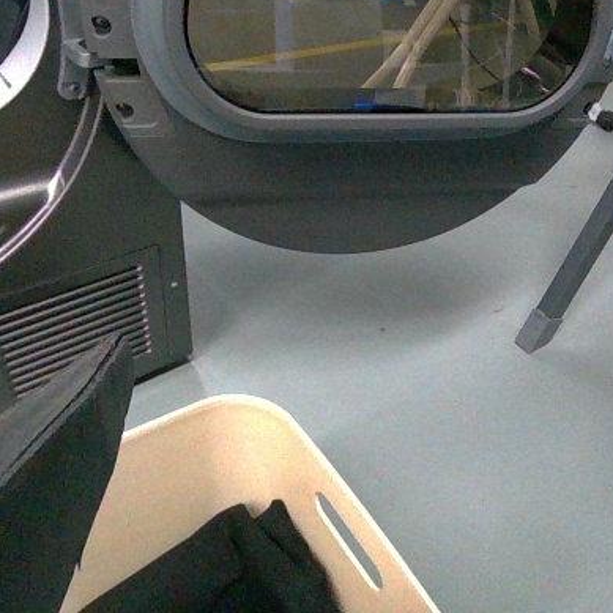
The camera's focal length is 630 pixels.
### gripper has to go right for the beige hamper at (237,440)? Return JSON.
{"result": false}

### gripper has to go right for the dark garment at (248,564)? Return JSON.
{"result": false}

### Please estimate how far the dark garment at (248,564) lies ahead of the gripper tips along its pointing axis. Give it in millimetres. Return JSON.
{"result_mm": 193}

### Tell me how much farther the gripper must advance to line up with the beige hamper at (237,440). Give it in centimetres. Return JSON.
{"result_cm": 25.2}

